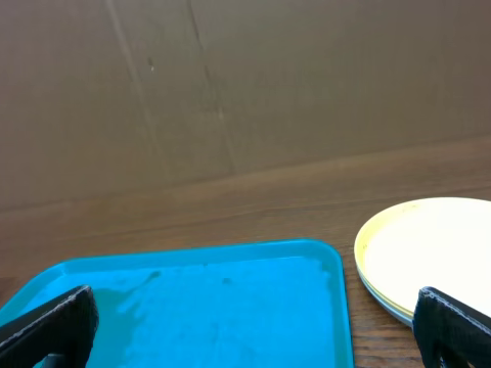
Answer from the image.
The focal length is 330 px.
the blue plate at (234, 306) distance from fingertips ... 26.2 centimetres.
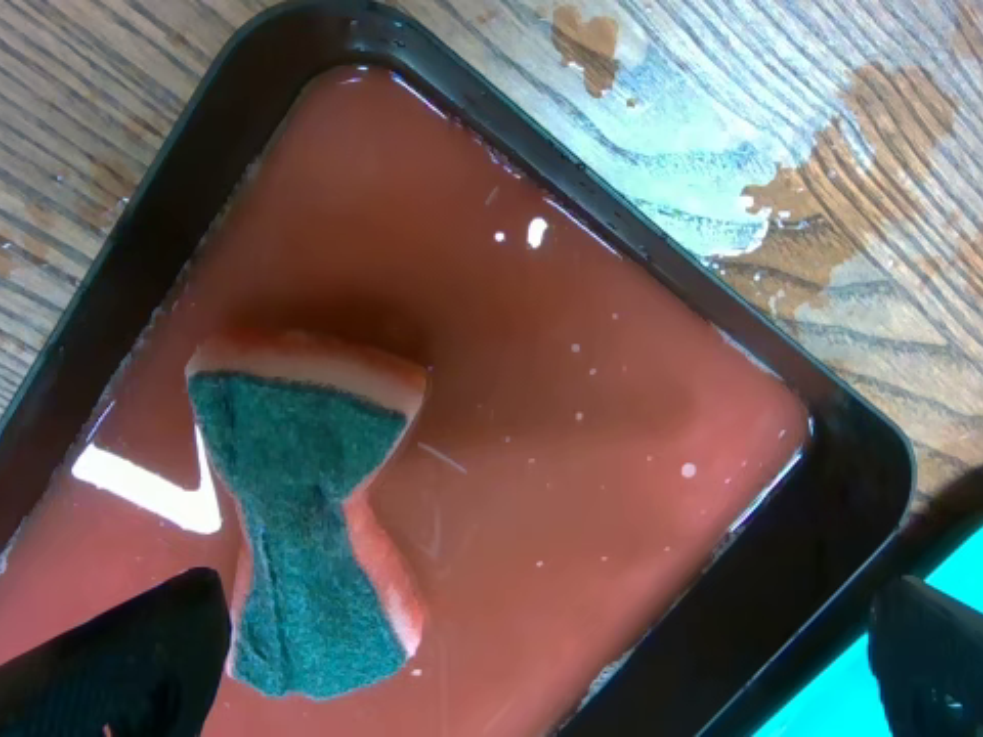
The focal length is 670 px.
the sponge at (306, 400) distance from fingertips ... 8.1 centimetres.
